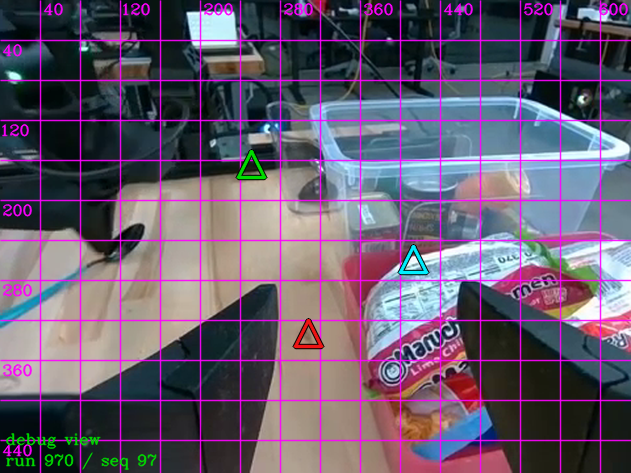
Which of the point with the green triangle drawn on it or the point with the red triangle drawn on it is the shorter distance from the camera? It looks like the point with the red triangle drawn on it is nearer.
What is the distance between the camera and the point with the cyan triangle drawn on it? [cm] Around 28.1 centimetres.
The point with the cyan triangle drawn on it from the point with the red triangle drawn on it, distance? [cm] Around 13.8 centimetres, point to point.
